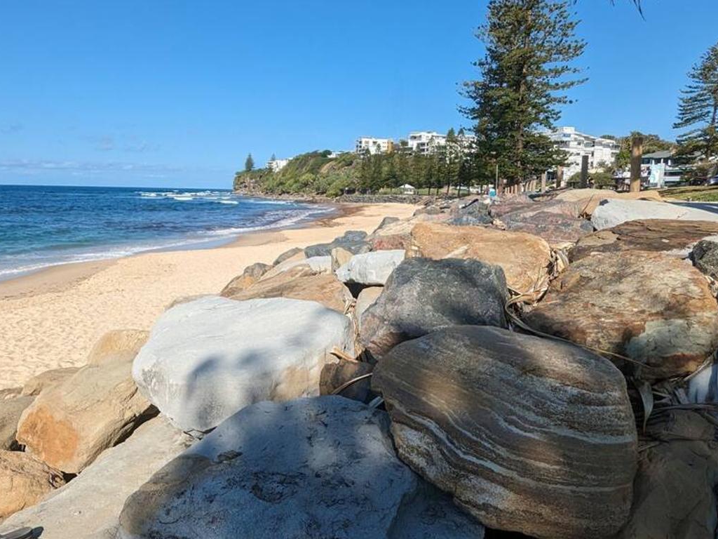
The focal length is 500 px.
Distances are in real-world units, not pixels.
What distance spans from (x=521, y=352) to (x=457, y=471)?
47 cm

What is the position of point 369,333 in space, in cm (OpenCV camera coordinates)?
(6, 34, 267)

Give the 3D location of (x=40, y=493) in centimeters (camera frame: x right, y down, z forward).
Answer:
(-175, 123, 282)

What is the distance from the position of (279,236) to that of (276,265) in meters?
18.1

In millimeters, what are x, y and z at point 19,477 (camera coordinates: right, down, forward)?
(-1868, 1144, 2823)

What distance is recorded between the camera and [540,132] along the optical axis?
84.6 ft

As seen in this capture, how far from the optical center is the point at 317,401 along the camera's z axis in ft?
7.18

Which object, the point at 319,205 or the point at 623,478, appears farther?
the point at 319,205

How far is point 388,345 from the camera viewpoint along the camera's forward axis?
2.52 m

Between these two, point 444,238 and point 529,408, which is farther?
point 444,238

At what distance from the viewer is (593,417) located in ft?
5.24

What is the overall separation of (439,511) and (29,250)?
2412cm

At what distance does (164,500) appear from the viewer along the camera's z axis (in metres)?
1.73

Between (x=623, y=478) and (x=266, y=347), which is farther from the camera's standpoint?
(x=266, y=347)

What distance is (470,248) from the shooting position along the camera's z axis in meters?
3.62

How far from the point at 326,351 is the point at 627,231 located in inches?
110

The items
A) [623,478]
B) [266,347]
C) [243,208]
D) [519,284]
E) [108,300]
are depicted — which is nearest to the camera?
[623,478]

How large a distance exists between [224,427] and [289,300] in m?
1.26

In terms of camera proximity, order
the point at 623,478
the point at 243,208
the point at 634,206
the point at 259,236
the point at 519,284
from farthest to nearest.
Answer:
the point at 243,208 → the point at 259,236 → the point at 634,206 → the point at 519,284 → the point at 623,478

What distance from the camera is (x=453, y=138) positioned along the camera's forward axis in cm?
6634

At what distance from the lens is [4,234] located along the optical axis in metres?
26.9

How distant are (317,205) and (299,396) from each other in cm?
7007

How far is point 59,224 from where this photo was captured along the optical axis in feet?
111
